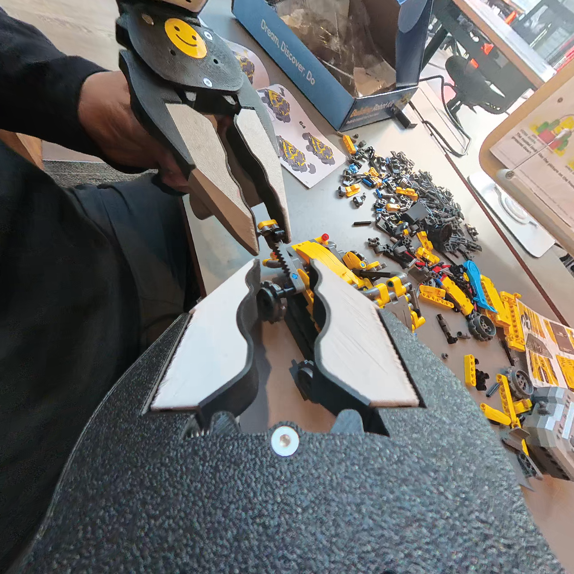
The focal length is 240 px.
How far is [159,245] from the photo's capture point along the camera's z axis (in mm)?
326

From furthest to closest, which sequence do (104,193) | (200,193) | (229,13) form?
(229,13) > (104,193) > (200,193)

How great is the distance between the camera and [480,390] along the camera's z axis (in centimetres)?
29.2

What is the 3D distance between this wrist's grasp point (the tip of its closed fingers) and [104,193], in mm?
339

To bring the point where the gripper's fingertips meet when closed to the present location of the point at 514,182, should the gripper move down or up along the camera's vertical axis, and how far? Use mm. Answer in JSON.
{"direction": "up", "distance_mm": 169}

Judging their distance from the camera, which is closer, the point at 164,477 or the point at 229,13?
the point at 164,477

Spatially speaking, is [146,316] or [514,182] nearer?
[146,316]

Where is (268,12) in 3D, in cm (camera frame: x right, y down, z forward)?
(-3.1, -46.0, 40.4)

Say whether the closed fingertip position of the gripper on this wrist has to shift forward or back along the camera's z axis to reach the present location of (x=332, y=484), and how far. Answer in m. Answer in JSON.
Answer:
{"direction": "back", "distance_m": 0.107}

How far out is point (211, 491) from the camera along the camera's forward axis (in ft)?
0.14

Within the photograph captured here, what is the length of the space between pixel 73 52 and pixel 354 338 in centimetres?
189.3

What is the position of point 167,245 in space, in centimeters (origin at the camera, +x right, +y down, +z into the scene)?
(-16.5, -5.7, 33.4)

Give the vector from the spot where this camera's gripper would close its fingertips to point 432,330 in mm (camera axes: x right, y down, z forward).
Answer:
(187, 70, 157)

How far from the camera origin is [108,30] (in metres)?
1.30

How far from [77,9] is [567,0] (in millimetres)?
3160

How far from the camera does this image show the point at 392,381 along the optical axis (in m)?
0.07

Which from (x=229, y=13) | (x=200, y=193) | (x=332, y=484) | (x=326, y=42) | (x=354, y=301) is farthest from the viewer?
(x=229, y=13)

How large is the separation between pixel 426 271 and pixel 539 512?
279 millimetres

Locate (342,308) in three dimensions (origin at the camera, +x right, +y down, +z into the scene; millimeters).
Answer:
(22, 8, 97)

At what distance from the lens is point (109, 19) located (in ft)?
4.38

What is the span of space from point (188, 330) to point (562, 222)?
0.62 m

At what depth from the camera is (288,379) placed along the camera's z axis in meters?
0.22

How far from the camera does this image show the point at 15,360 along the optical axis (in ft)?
0.47

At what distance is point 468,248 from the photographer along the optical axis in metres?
0.41

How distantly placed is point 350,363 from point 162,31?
0.706 feet

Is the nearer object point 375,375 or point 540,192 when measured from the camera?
point 375,375

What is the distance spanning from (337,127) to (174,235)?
1.087 ft
